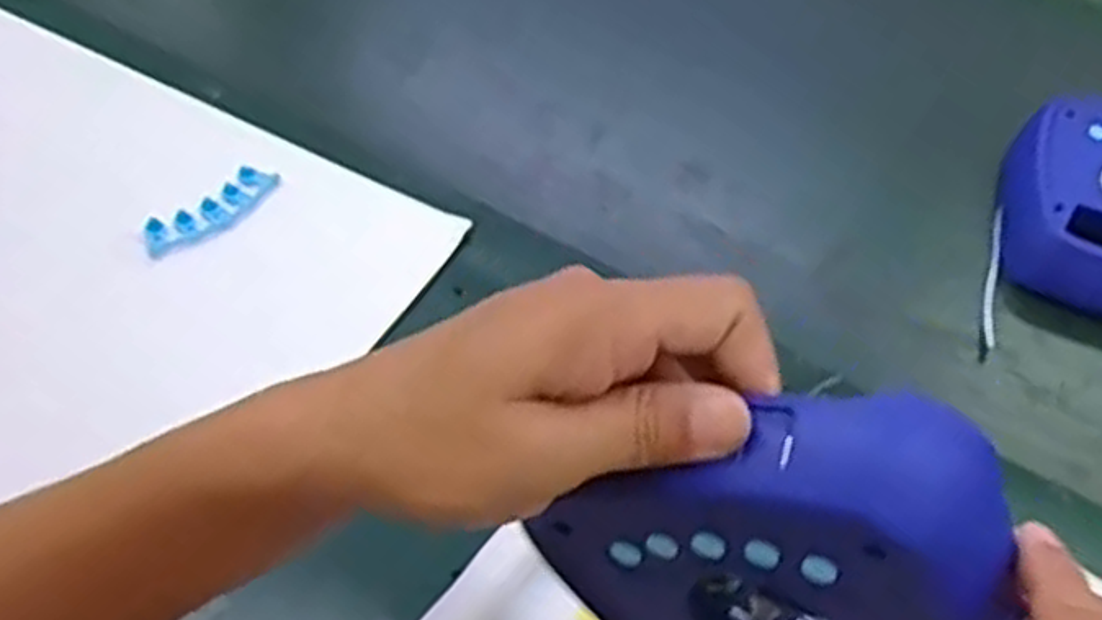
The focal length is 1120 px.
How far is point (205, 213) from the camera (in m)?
0.717
